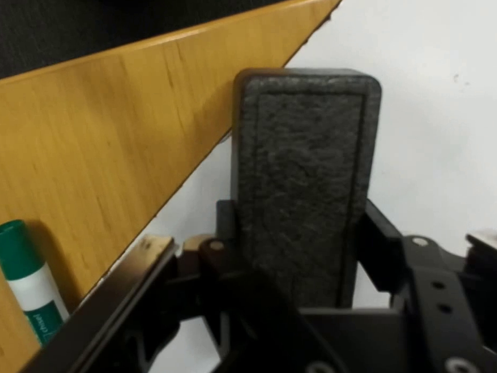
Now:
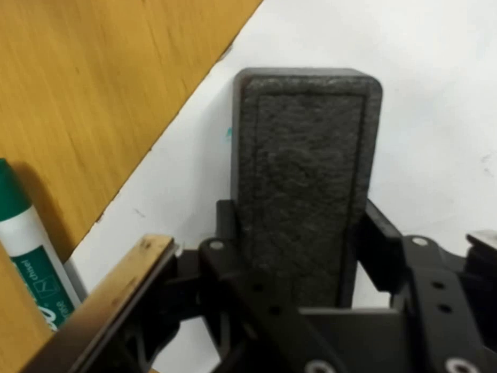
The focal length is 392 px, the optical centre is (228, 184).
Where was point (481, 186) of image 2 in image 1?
hidden
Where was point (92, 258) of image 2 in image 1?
hidden
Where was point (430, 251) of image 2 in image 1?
on the gripper
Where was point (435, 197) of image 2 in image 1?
hidden
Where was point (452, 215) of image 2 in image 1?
hidden
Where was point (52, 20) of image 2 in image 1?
[86, 102]
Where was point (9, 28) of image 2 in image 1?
[48, 106]
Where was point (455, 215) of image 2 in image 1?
hidden
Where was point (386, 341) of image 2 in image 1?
on the gripper
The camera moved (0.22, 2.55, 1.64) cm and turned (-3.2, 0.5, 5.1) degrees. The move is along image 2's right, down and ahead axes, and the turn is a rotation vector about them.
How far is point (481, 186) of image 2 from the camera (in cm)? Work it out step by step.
Same point in image 1: hidden, so can't triangulate
Depth by eye ≈ 17.9 cm
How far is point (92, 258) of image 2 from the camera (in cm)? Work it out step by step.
Same point in image 1: hidden, so can't triangulate
Depth by eye ≈ 19.5 cm
